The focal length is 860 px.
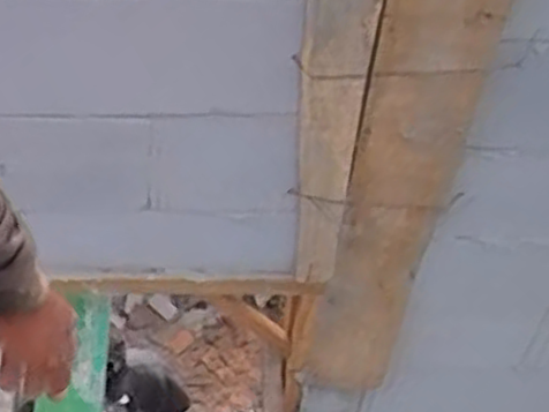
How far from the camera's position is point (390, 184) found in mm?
1428

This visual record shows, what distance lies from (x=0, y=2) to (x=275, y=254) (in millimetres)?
653

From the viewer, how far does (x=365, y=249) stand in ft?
5.03

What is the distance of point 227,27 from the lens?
3.924ft

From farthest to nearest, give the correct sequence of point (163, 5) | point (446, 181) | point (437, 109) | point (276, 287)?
point (276, 287), point (446, 181), point (437, 109), point (163, 5)

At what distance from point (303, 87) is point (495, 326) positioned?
841 millimetres

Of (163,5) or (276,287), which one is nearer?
(163,5)

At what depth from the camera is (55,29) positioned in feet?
3.83

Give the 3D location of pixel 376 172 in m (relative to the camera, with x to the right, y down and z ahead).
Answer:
(0.163, -0.053, 1.406)

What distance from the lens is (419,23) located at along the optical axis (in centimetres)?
120.9

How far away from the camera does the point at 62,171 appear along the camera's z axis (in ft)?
4.34

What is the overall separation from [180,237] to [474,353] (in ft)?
2.60

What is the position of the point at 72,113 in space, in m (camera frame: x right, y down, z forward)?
(-0.301, -0.136, 1.258)

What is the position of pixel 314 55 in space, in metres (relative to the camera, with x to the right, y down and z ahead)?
(0.054, -0.208, 1.217)

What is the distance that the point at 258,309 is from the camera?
176.8 cm

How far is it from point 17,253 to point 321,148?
78.7cm

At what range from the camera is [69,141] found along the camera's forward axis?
129.0cm

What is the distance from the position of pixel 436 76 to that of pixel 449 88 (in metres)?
0.03

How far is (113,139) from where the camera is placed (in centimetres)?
130.0

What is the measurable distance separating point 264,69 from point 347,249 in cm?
41.8

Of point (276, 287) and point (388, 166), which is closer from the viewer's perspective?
point (388, 166)

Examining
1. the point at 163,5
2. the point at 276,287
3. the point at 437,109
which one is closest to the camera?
the point at 163,5

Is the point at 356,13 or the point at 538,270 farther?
the point at 538,270
